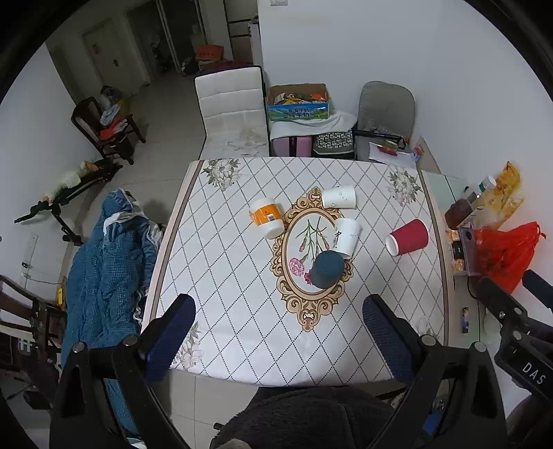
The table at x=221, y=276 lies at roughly 55.4 cm from the camera.
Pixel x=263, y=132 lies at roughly 122.9 cm from the camera.
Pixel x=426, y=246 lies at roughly 51.6 cm from the camera.
